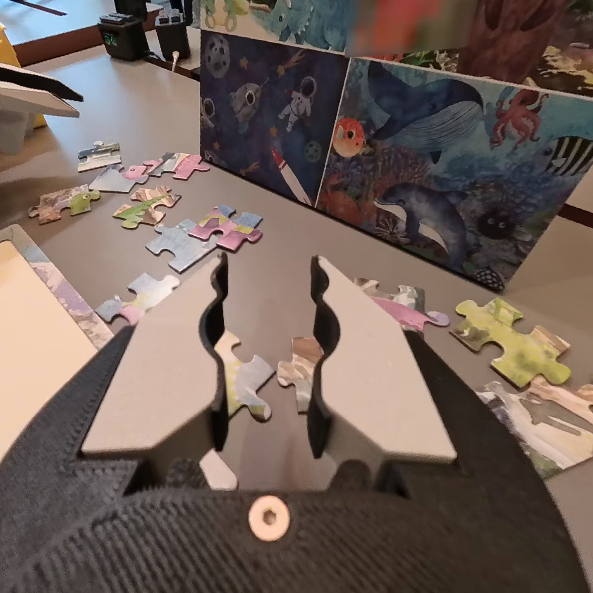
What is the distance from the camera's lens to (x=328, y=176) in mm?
269

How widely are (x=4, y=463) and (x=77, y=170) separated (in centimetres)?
37.1

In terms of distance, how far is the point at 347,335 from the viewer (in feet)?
0.302

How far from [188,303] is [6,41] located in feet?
1.527

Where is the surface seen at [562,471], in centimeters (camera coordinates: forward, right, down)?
(16.8, 12.2, 8.1)

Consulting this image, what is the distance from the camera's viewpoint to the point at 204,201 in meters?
0.302

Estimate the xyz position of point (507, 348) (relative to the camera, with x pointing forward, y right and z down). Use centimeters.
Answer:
(20.7, 12.2, 3.0)

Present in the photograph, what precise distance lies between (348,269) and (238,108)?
179 millimetres

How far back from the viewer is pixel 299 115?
26.1 centimetres

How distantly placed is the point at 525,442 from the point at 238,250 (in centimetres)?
21.0

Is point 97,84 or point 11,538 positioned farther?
point 97,84

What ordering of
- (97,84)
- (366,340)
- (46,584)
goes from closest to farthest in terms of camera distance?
1. (46,584)
2. (366,340)
3. (97,84)

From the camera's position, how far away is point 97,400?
6.9 cm

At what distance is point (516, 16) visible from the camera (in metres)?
0.172

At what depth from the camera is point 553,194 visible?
0.636 ft

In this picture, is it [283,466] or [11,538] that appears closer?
[11,538]

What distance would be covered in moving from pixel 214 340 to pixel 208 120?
28.9 cm

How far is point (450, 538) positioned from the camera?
51 millimetres

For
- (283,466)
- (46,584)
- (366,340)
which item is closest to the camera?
(46,584)

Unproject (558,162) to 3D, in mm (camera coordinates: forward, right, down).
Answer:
(187, 138, -72)

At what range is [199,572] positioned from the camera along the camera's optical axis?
45mm

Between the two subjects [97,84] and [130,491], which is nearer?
[130,491]

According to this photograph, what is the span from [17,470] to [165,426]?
2.6 cm
